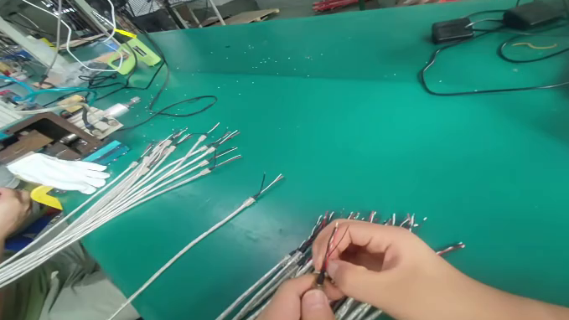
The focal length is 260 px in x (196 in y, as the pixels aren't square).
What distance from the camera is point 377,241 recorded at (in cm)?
20.1

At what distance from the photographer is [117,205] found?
45.3 centimetres

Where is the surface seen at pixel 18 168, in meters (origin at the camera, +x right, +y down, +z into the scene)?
(-0.473, 0.017, 0.513)

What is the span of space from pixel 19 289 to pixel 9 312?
0.083m

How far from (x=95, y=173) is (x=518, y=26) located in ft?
3.193

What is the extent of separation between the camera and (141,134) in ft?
2.090

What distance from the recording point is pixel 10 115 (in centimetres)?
49.0

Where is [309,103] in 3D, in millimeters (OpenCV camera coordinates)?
(50, -148, 496)

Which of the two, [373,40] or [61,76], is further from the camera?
[61,76]

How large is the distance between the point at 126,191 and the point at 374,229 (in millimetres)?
423

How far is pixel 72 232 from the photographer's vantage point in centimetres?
42.7

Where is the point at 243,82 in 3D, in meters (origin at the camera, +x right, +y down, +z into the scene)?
(-0.107, -0.279, 0.694)

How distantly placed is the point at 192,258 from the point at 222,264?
0.041m

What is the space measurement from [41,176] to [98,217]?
6.55 inches

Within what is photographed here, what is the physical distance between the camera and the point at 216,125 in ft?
1.817

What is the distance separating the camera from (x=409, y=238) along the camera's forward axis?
19.4 centimetres

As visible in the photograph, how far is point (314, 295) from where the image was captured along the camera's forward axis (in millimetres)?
195

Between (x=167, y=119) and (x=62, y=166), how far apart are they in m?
0.231

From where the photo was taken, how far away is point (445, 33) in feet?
1.744
